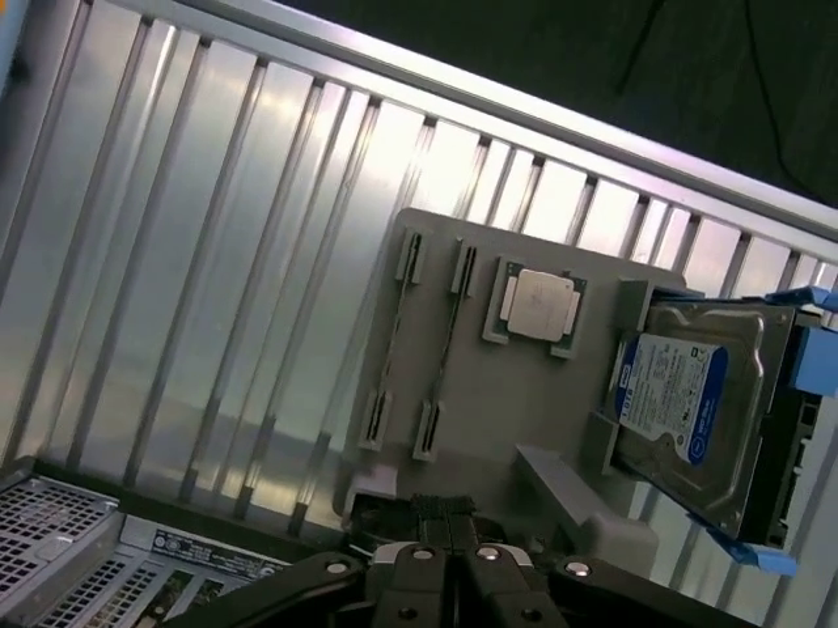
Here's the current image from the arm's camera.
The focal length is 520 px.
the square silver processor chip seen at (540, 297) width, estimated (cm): 4.5
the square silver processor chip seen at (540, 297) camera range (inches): 13.3
